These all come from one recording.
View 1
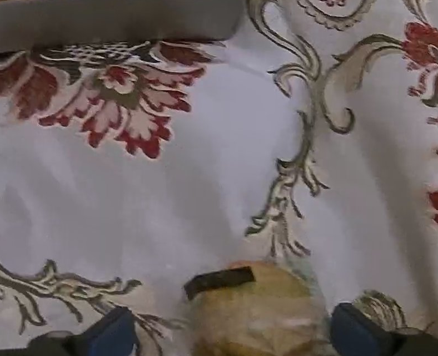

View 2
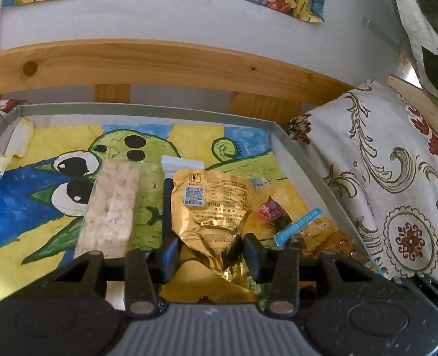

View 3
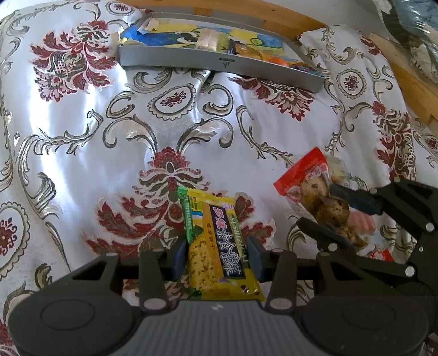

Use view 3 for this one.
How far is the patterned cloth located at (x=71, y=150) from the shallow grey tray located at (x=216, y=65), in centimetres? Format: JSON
{"value_cm": 23.8}
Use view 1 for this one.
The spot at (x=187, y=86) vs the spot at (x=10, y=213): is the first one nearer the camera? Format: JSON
{"value": false}
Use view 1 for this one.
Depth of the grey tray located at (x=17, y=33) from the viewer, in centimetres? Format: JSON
{"value_cm": 19.5}
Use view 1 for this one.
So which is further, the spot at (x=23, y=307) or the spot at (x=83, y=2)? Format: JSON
{"value": "spot at (x=83, y=2)"}
